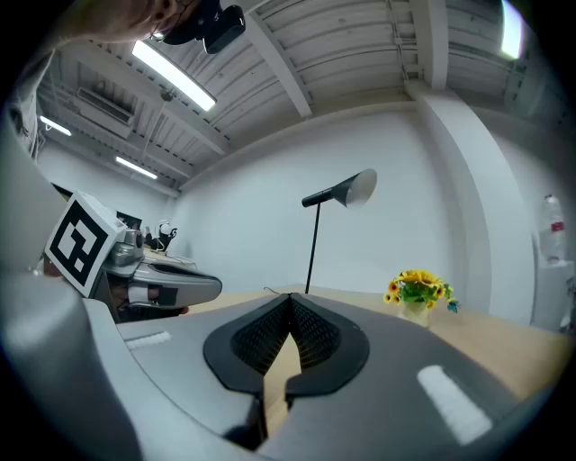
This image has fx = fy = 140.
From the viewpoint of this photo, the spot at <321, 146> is 1.35 metres away.
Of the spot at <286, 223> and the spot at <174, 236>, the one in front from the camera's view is the spot at <286, 223>.
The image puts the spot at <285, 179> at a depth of 1.46 metres.
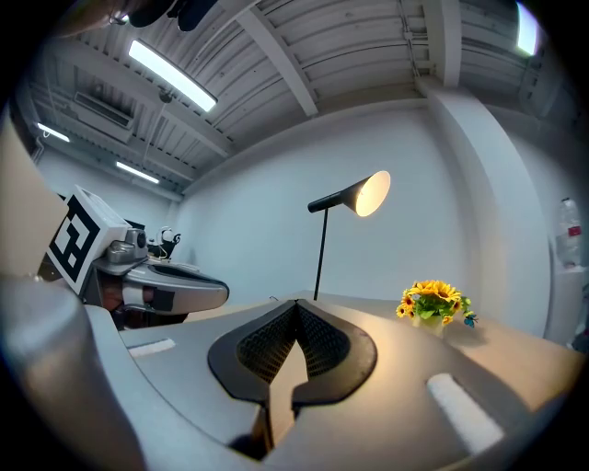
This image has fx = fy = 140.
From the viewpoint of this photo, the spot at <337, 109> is 1.29 metres away.
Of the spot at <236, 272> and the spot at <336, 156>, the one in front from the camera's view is the spot at <336, 156>.
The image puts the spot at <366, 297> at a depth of 0.81 metres.
